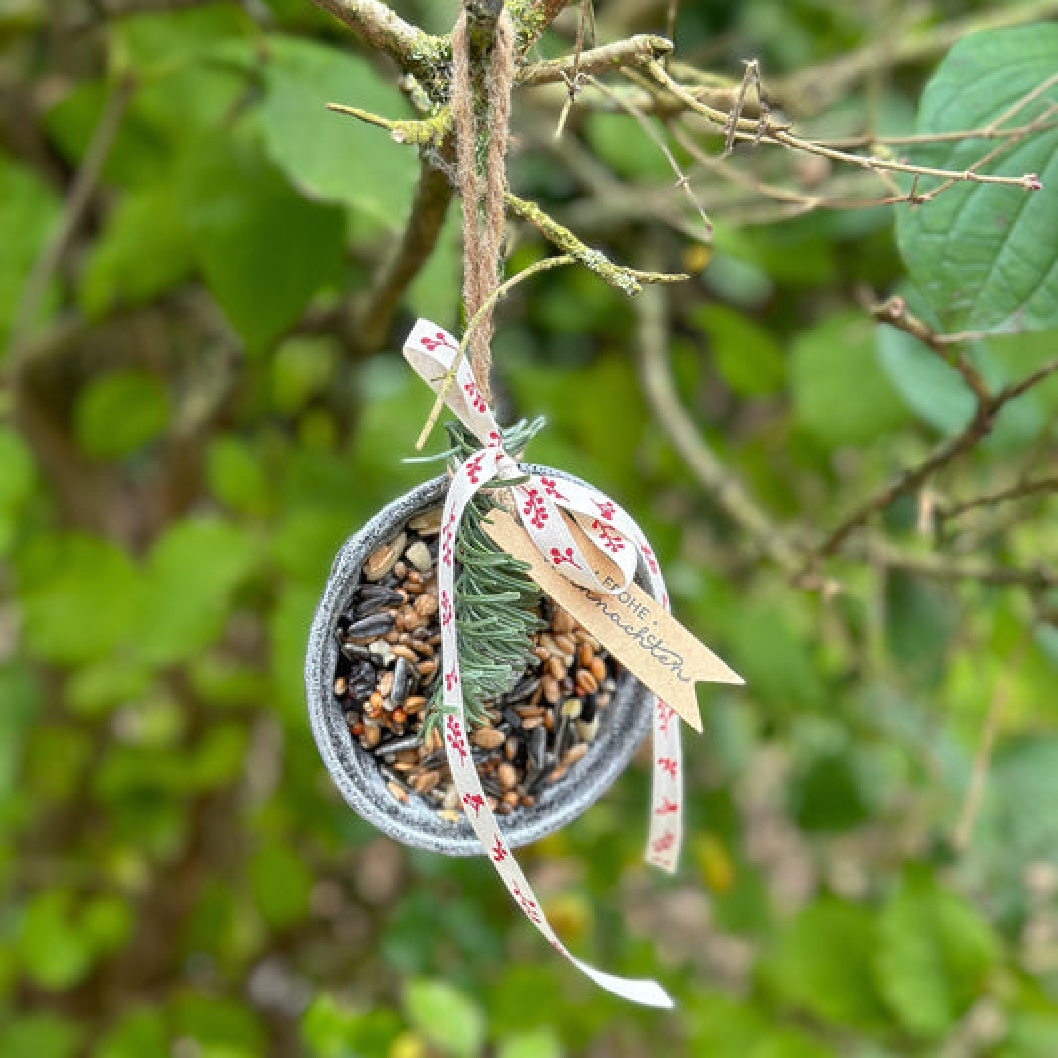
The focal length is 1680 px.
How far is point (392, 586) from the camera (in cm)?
38.1
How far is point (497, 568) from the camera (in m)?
0.379
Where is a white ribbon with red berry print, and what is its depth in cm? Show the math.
Pixel: (570, 564)
Edge pixels: (445, 332), (630, 999)
Apparent size = sqrt((630 - 445)^2 + (999 - 332)^2) = 692 px
Actual size ≈ 15.0 cm
Distance from the camera = focal length * actual size / apparent size = 1680 * 15.0 / 692 = 36.4 cm
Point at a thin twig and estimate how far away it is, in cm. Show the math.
Pixel: (828, 151)
Edge pixels: (650, 72), (1039, 187)
Apparent size = sqrt((1039 - 650)^2 + (187 - 72)^2) = 406 px
Actual size ≈ 8.7 cm
Distance from the camera = focal length * actual size / apparent size = 1680 * 8.7 / 406 = 36.0 cm
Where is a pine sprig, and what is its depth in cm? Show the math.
Pixel: (487, 598)
Edge pixels: (479, 725), (511, 427)
Apparent size = sqrt((511 - 479)^2 + (725 - 427)^2) = 300 px
Actual size ≈ 6.7 cm
Distance from the camera = focal length * actual size / apparent size = 1680 * 6.7 / 300 = 37.5 cm
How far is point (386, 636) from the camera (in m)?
0.382
